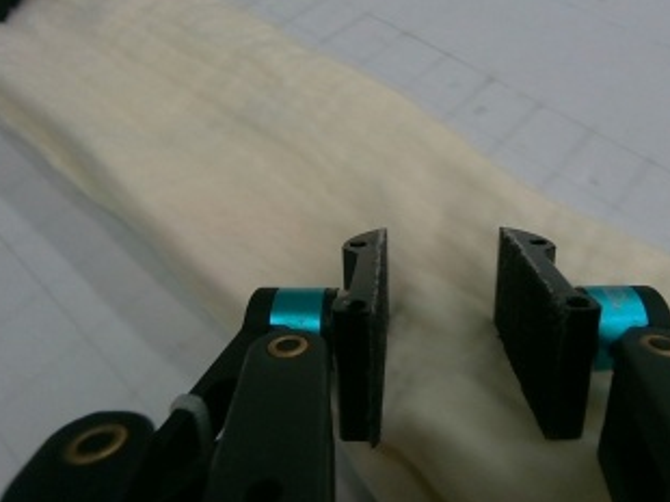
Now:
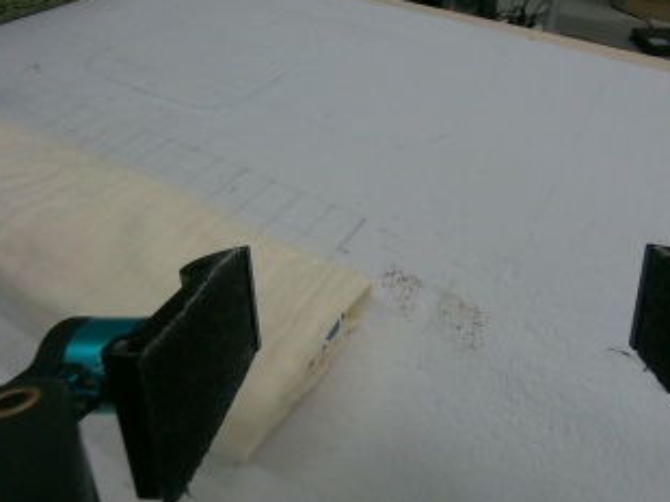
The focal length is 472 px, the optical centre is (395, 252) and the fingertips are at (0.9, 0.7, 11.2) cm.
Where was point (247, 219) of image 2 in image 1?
[515, 166]
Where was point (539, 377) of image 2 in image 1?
out of view
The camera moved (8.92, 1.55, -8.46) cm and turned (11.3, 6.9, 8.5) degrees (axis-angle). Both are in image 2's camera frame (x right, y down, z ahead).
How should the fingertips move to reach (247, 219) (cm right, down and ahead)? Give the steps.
In image 1: (515, 166)
Lens distortion: small
Corrected for the turn = (515, 166) rotated by (-11.3, -6.9, -8.5) degrees = (448, 249)
Parallax in x = 448 - 247 = 201 px
Pixels from centre = 448 - 395 = 53 px
Depth = (focal length · move right - pixels from centre · move ahead) / parallax = (472 · 8.92 - 53 · (-8.46)) / 201 = (4210.24 - (-448.38)) / 201 = 4658.62 / 201 = 23.2 cm
Right of the camera = (x - centre x) · depth / focal length = (247 - 395) · 23.2 / 472 = -7.3 cm
Down from the camera = (y - centre y) · depth / focal length = (219 - 252) · 23.2 / 472 = -1.6 cm
From the fingertips = (right, down, depth) - fingertips = (-7.3, -1.6, 23.2) - (0.9, 0.7, 11.2) = (-8.2, -2.3, 12.0) cm
Between the fingers? no
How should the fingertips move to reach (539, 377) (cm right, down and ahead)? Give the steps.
In image 1: out of view, so can't triangulate
Depth ≈ 17.6 cm
Right of the camera = (x - centre x) · depth / focal length = (539 - 395) · 17.6 / 472 = 5.4 cm
Down from the camera = (y - centre y) · depth / focal length = (377 - 252) · 17.6 / 472 = 4.7 cm
From the fingertips = (right, down, depth) - fingertips = (5.4, 4.7, 17.6) - (0.9, 0.7, 11.2) = (4.5, 4.0, 6.4) cm
Between the fingers? no
